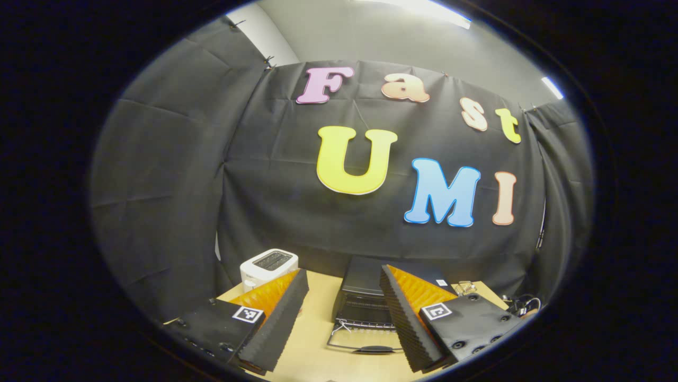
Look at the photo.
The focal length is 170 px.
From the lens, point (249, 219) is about 786 millimeters away.
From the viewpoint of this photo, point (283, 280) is 124 millimeters away.
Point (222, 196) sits 755 millimeters from the camera.
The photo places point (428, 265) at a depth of 525 millimeters.
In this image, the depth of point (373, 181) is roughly 690 millimeters.
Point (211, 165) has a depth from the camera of 653 millimeters.
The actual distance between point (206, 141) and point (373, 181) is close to 818 millimeters.
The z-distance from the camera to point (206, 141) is 589 millimeters.
